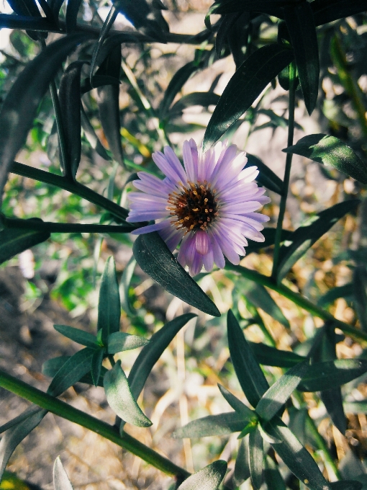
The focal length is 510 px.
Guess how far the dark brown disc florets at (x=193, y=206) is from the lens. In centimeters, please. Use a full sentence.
Measured from the camera, the dark brown disc florets at (x=193, y=206) are 13 cm away.
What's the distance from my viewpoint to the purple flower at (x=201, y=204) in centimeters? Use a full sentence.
The picture puts the purple flower at (x=201, y=204) at a depth of 12 cm.
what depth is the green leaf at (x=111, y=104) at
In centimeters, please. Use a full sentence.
The green leaf at (x=111, y=104) has a depth from the camera of 14 cm.
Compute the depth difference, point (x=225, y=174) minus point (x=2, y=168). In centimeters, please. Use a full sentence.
Along the optical axis, point (x=225, y=174) is offset behind point (x=2, y=168) by 4 cm.
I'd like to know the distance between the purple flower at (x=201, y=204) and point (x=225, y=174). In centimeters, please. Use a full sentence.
From the purple flower at (x=201, y=204) to point (x=225, y=174) it is 1 cm.
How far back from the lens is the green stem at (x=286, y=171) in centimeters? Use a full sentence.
The distance from the camera to the green stem at (x=286, y=171) is 12 cm.
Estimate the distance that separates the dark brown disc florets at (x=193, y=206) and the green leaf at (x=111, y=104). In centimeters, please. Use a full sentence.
The dark brown disc florets at (x=193, y=206) and the green leaf at (x=111, y=104) are 4 cm apart.
